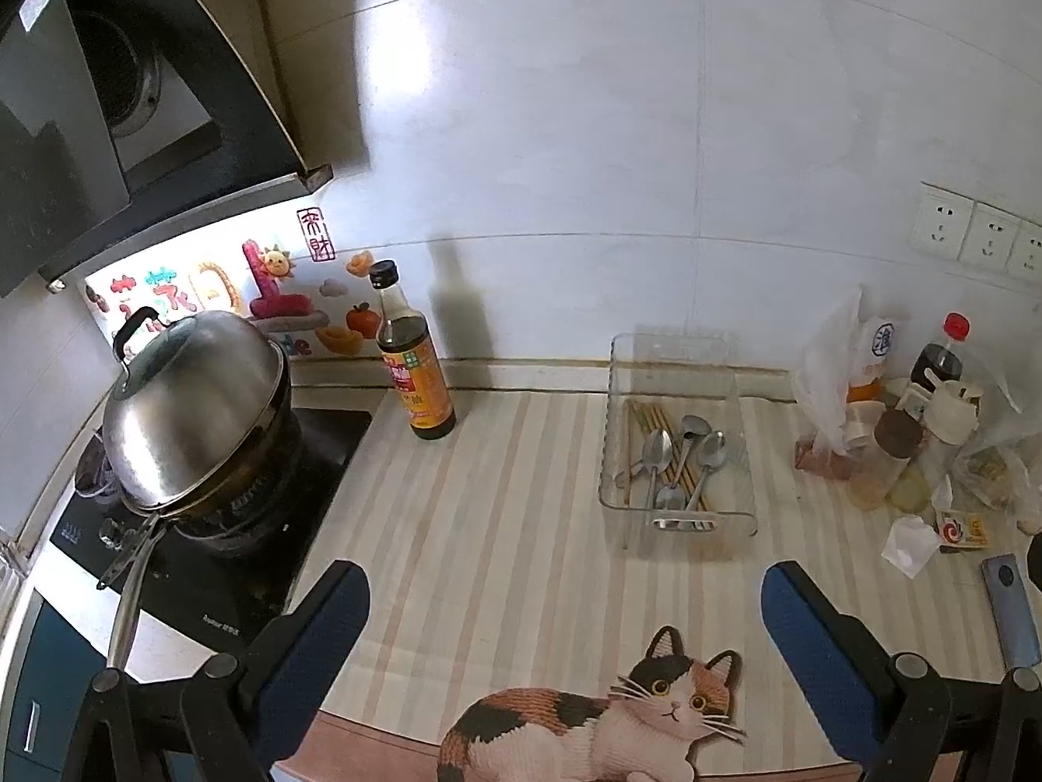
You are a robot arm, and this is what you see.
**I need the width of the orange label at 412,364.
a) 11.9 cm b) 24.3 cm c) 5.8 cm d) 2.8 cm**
c)

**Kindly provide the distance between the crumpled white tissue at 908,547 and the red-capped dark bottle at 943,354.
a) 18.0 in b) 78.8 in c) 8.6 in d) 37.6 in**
c)

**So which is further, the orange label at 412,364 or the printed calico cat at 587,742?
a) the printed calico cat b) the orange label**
b)

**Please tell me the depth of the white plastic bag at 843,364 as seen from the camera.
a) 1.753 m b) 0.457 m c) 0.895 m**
b)

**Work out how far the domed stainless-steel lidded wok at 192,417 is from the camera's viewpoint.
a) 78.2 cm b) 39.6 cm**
b)

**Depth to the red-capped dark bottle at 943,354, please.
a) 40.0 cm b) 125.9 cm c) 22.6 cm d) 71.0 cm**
a)

